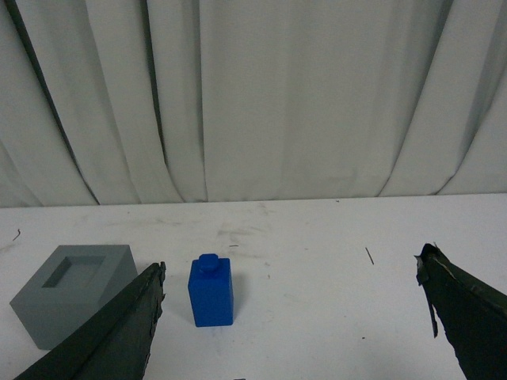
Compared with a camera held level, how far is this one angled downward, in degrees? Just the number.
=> 30
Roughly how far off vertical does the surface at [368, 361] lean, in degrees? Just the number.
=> 90
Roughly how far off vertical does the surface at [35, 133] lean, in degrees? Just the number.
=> 7
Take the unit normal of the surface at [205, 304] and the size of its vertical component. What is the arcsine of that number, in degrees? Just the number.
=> 1
